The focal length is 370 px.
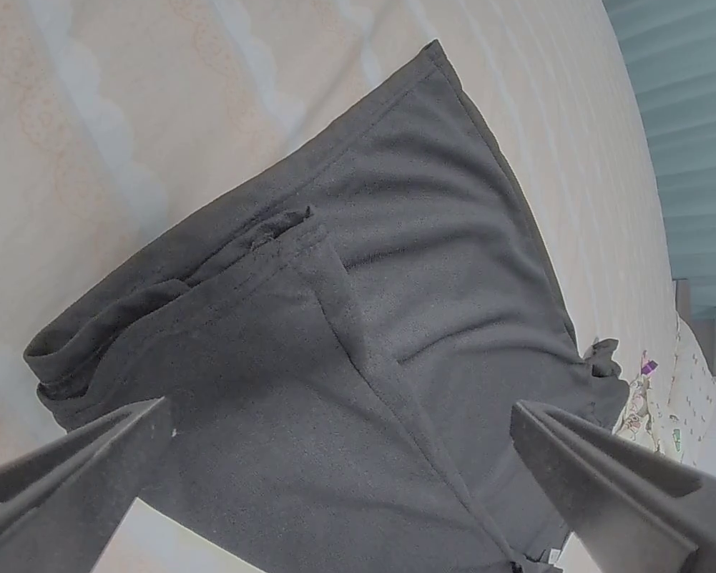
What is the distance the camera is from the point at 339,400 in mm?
183

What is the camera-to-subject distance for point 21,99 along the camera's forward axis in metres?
0.09

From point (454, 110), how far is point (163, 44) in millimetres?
196

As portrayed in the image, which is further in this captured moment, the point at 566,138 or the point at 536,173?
the point at 566,138

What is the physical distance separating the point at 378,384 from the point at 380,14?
9.00 inches

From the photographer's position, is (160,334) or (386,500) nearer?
(160,334)

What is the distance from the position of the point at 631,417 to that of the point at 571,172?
1.700 ft

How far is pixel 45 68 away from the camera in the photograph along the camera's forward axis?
9.5cm

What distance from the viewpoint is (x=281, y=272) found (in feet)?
0.53

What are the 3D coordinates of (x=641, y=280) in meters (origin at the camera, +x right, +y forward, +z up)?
(0.639, 0.730, -0.007)

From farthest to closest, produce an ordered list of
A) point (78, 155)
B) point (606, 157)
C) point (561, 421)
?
point (606, 157)
point (78, 155)
point (561, 421)

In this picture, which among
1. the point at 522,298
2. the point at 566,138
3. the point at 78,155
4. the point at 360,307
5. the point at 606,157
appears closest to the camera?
the point at 78,155

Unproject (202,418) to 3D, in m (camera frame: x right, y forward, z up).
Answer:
(-0.061, 0.140, -0.054)

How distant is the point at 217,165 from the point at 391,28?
0.16 meters

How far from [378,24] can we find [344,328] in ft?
0.62

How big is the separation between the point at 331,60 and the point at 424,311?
0.15 metres

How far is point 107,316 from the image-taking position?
0.12m

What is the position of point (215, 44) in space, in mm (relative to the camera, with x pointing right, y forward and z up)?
(-64, 138, 108)

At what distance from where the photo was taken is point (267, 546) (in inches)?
6.29

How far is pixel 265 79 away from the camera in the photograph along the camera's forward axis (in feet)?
0.51

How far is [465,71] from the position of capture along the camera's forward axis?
0.27 meters

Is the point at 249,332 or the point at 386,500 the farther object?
the point at 386,500

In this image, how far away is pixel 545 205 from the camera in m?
0.36
